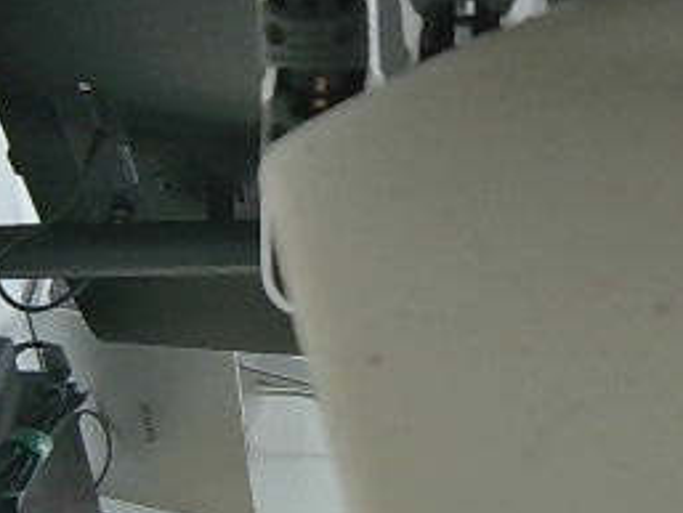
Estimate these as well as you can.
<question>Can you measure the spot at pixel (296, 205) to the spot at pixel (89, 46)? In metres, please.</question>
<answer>Just about 0.759 m.</answer>
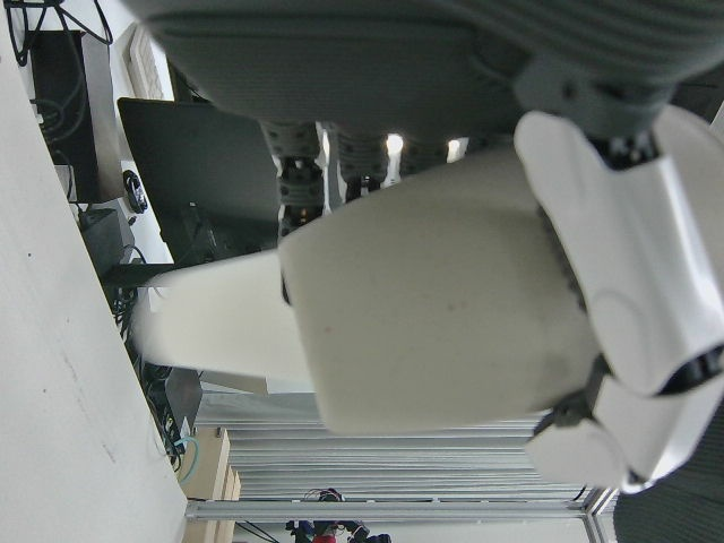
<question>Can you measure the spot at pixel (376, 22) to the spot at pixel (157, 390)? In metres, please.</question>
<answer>Just about 1.126 m.</answer>
